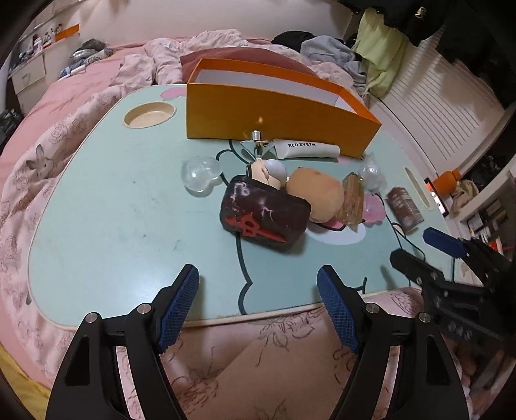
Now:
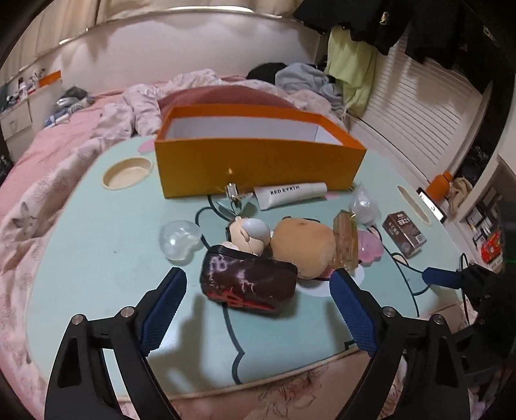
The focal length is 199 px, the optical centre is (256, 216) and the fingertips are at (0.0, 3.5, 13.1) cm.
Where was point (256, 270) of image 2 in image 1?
[275, 199]
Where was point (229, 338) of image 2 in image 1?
[239, 267]
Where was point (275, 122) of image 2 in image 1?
[298, 85]
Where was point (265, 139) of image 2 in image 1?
[290, 96]
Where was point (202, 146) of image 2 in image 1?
[231, 93]
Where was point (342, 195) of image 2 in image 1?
[353, 161]
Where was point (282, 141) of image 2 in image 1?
[305, 100]
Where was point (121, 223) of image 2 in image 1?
[142, 157]
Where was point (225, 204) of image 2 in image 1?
[248, 147]
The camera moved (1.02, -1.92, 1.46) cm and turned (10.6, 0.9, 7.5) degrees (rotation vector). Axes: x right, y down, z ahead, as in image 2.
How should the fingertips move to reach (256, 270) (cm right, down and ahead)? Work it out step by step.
Same point in image 1: (275, 199)
Lens distortion: small
Without the rotation = (275, 199) rotated by (-10.6, -0.9, -7.5) degrees = (272, 234)
Shift in y = 234 - 270 = -36 px
Pixels from centre = 234 - 216 = 18 px
Depth = (focal length · move down - pixels from centre · move ahead) / shift = (199 · (-1.92) - 18 · 1.46) / (-36) = (-382.08 - 26.28) / (-36) = -408.36 / (-36) = 11.3 cm
Right of the camera = (x - centre x) · depth / focal length = (256 - 256) · 11.3 / 199 = 0.0 cm
Down from the camera = (y - centre y) · depth / focal length = (270 - 216) · 11.3 / 199 = 3.1 cm
Offset = (right, down, depth) - fingertips = (0.0, 3.1, 11.3) - (0.0, 3.5, 13.1) = (0.0, -0.4, -1.8) cm
Between the fingers? yes
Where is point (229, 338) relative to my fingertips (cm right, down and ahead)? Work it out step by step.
Same point in image 1: (239, 267)
Lens distortion: too large to triangulate
Depth ≈ 11.5 cm
Right of the camera ≈ -1.8 cm
Down from the camera ≈ 8.2 cm
Offset = (right, down, depth) - fingertips = (-1.8, 8.2, 11.5) - (0.0, 3.5, 13.1) = (-1.8, 4.7, -1.6) cm
Between the fingers? no
